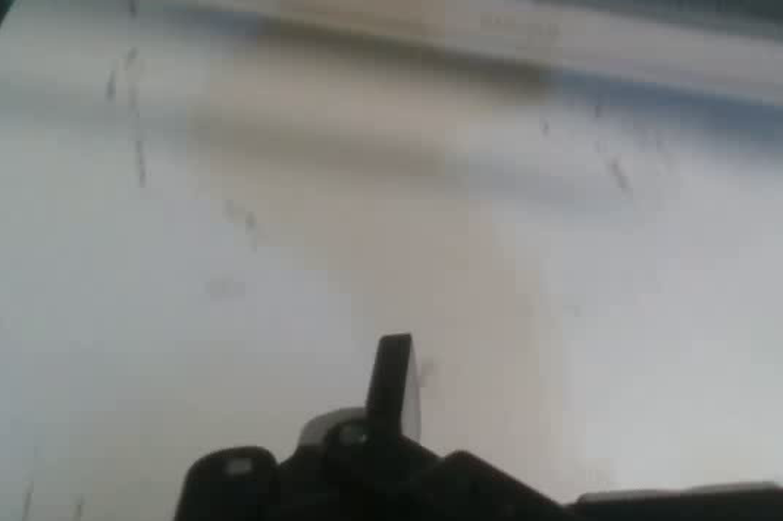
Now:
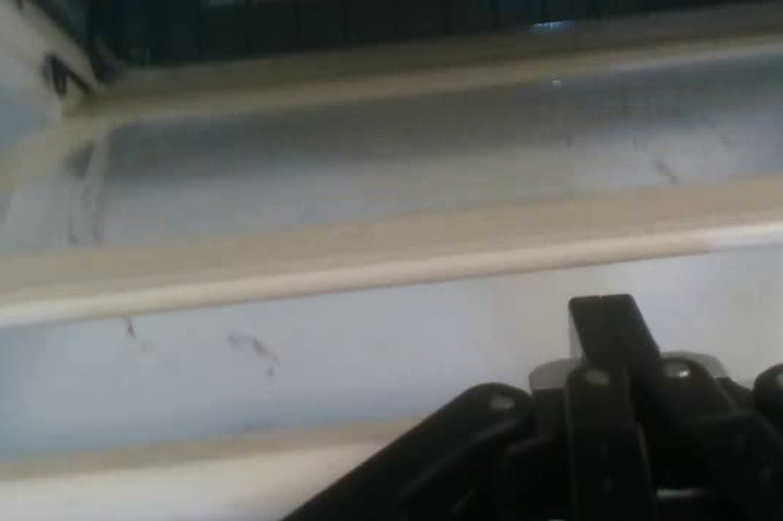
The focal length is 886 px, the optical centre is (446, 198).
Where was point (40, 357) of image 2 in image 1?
[61, 172]
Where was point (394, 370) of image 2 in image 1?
[361, 260]
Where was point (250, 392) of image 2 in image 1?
[236, 247]
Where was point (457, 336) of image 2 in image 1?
[419, 247]
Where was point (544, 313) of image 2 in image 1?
[493, 248]
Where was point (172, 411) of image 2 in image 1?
[166, 245]
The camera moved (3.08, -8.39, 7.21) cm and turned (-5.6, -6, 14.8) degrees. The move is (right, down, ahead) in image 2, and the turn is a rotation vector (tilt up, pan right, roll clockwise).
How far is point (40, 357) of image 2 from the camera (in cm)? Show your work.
In image 1: (61, 172)
Lens distortion: small
With the camera's turn undone = (61, 172) rotated by (5.6, 6, -14.8) degrees = (160, 173)
Disparity in y = 173 - 357 = -184 px
Pixels from centre = 173 - 198 = -25 px
Depth = (focal length × move down - pixels from centre × move ahead) / disparity = (886 × (-8.39) - (-25) × 7.21) / (-184) = (-7433.54 - (-180.25)) / (-184) = -7253.29 / (-184) = 39.4 cm
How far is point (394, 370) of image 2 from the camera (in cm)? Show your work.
In image 1: (361, 260)
Lens distortion: small
With the camera's turn undone = (361, 260) rotated by (5.6, 6, -14.8) degrees = (461, 182)
Disparity in y = 182 - 370 = -188 px
Pixels from centre = 182 - 198 = -16 px
Depth = (focal length × move down - pixels from centre × move ahead) / disparity = (886 × (-8.39) - (-16) × 7.21) / (-188) = (-7433.54 - (-115.36)) / (-188) = -7318.18 / (-188) = 38.9 cm
